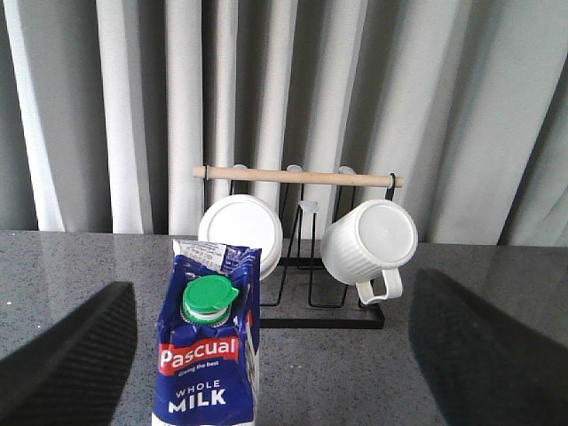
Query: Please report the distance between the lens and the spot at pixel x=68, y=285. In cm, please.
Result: 56.2 centimetres.
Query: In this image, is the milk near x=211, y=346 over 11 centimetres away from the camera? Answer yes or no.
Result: Yes.
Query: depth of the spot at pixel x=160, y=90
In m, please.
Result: 0.620 metres.
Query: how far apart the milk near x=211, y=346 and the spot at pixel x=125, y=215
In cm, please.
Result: 44.7 centimetres.
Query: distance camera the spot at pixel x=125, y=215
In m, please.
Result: 0.663 metres.
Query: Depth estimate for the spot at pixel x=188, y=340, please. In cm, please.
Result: 26.6 centimetres.
